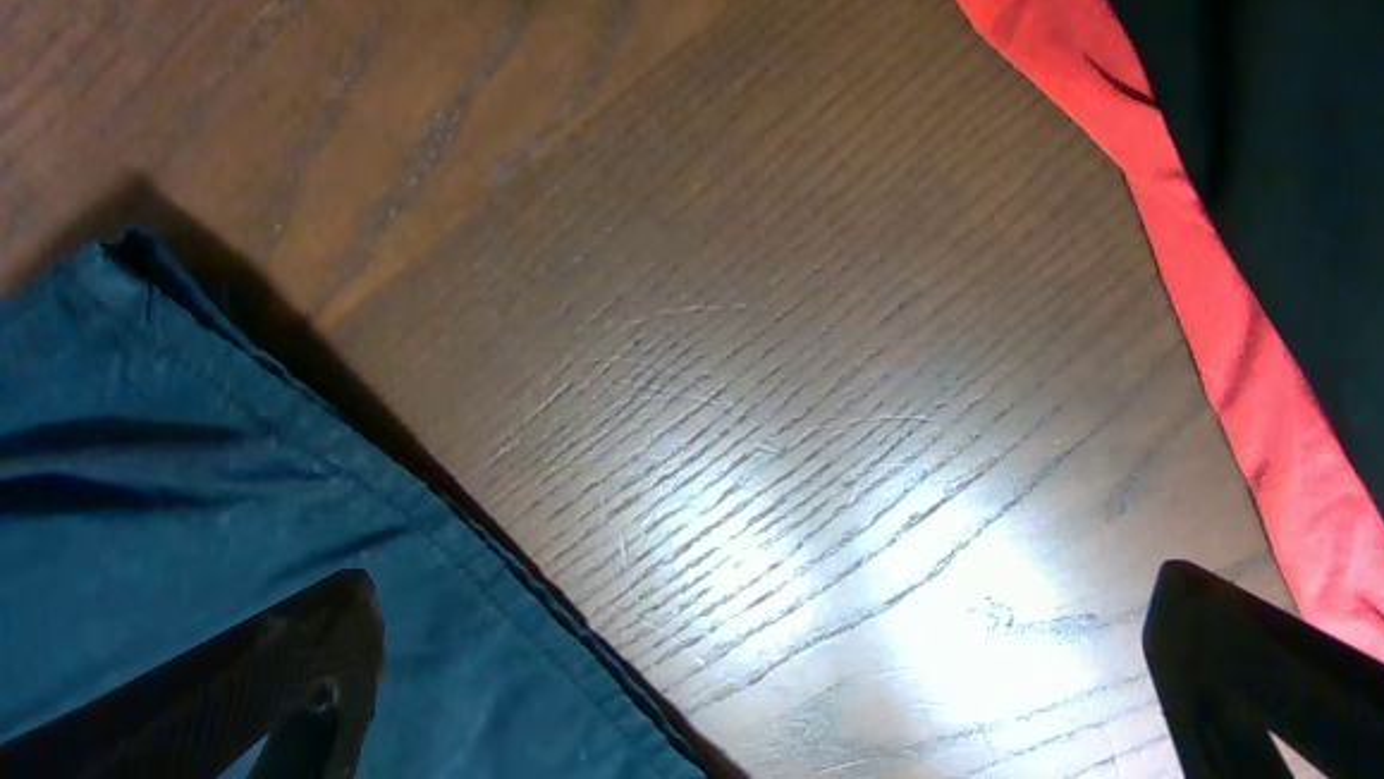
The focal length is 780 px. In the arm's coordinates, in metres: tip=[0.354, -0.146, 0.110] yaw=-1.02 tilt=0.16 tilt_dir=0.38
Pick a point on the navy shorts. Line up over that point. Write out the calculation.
Navy shorts: at (216, 543)
Going straight down, the gripper lands at: (748, 353)
Error right in the image ≈ -0.160 m
Error up in the image ≈ -0.061 m
Image right, in the arm's axes = (cos(yaw), sin(yaw)) = (cos(-1.02), sin(-1.02)) = (0.523, -0.852)
Image up, in the arm's axes = (-sin(yaw), cos(yaw)) = (0.852, 0.523)
Move = error right · image right + error up · image up = -0.160 · (0.523, -0.852) + (-0.061) · (0.852, 0.523) = (-0.136, 0.104) m
Goal = tip + move = (0.354, -0.146) + (-0.136, 0.104) = (0.218, -0.042) m
Distance to move = √((-0.136)² + 0.104²) = 0.171 m
Lined up before moving (within 0.02 m)? 0.171 ≥ 0.02, so no
